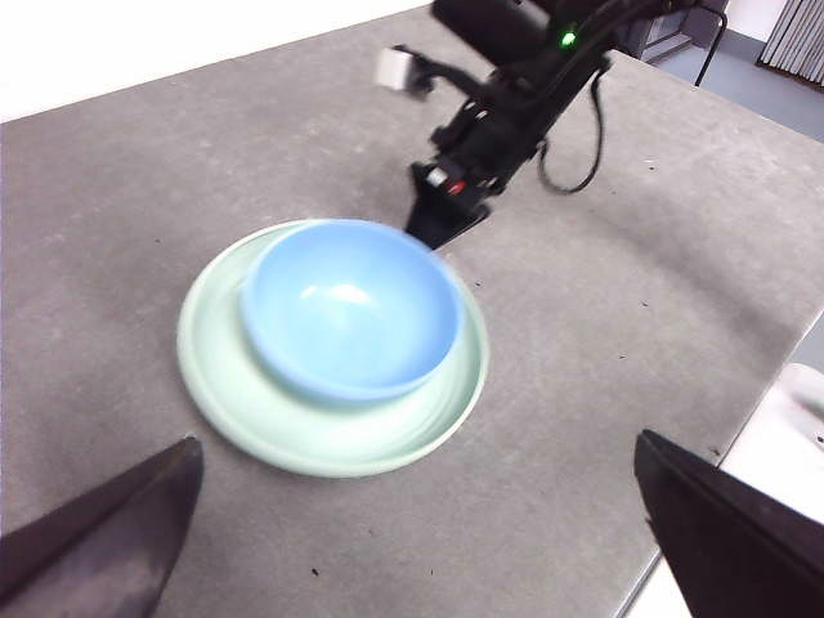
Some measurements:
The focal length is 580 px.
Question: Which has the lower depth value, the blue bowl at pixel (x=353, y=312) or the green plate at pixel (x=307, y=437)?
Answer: The green plate

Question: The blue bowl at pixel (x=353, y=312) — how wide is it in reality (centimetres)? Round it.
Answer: 15 centimetres

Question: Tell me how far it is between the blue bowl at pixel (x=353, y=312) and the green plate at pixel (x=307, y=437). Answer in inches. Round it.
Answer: 4 inches

